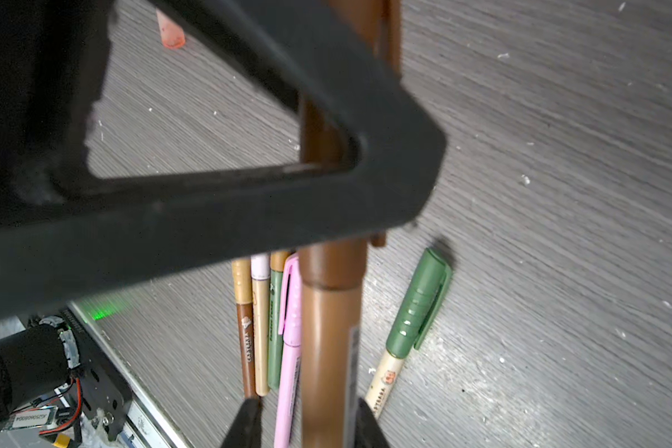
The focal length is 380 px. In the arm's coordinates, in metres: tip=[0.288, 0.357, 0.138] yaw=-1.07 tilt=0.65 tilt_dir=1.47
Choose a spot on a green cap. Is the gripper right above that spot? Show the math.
Green cap: pixel (432, 276)
Spot straight below the gripper: (438, 282)
Error right in the picture ≈ 0.000 m
Error up in the picture ≈ 0.006 m
Picture right, in the arm's axes = (cos(yaw), sin(yaw)) = (cos(-1.07), sin(-1.07)) = (0.480, -0.877)
Picture up, in the arm's axes = (-sin(yaw), cos(yaw)) = (0.877, 0.480)
Move = error right * picture right + error up * picture up = 0.000 * (0.480, -0.877) + 0.006 * (0.877, 0.480) = (0.005, 0.003) m
Target = tip + move = (0.288, 0.357) + (0.005, 0.003) = (0.293, 0.360) m
Length of the move = sqrt(0.005^2 + 0.003^2) = 0.006 m
Lined up (within 0.02 m)? 0.006 < 0.02, so yes
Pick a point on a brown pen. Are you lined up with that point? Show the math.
Brown pen: pixel (246, 341)
Spot straight below the gripper: (438, 282)
Error right in the picture ≈ -0.124 m
Error up in the picture ≈ -0.058 m
Picture right, in the arm's axes = (cos(yaw), sin(yaw)) = (cos(-1.07), sin(-1.07)) = (0.480, -0.877)
Picture up, in the arm's axes = (-sin(yaw), cos(yaw)) = (0.877, 0.480)
Move = error right * picture right + error up * picture up = -0.124 * (0.480, -0.877) + (-0.058) * (0.877, 0.480) = (-0.110, 0.081) m
Target = tip + move = (0.288, 0.357) + (-0.110, 0.081) = (0.178, 0.438) m
Length of the move = sqrt((-0.110)^2 + 0.081^2) = 0.137 m
Lined up (within 0.02 m)? 0.137 >= 0.02, so no
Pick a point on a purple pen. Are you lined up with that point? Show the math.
Purple pen: pixel (287, 376)
Spot straight below the gripper: (438, 282)
Error right in the picture ≈ -0.091 m
Error up in the picture ≈ -0.072 m
Picture right, in the arm's axes = (cos(yaw), sin(yaw)) = (cos(-1.07), sin(-1.07)) = (0.480, -0.877)
Picture up, in the arm's axes = (-sin(yaw), cos(yaw)) = (0.877, 0.480)
Move = error right * picture right + error up * picture up = -0.091 * (0.480, -0.877) + (-0.072) * (0.877, 0.480) = (-0.107, 0.045) m
Target = tip + move = (0.288, 0.357) + (-0.107, 0.045) = (0.181, 0.402) m
Length of the move = sqrt((-0.107)^2 + 0.045^2) = 0.116 m
Lined up (within 0.02 m)? 0.116 >= 0.02, so no
